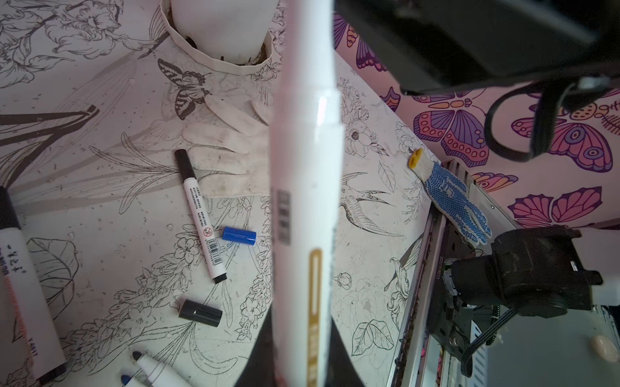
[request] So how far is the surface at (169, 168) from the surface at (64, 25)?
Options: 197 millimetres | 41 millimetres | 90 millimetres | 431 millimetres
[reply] 197 millimetres
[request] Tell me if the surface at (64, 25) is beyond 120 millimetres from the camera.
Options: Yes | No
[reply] Yes
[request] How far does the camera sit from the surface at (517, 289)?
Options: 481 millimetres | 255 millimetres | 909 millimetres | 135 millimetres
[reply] 255 millimetres
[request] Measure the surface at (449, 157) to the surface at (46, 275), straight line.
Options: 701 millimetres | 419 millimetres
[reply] 701 millimetres
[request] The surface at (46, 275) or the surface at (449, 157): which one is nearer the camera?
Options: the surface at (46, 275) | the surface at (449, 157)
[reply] the surface at (46, 275)
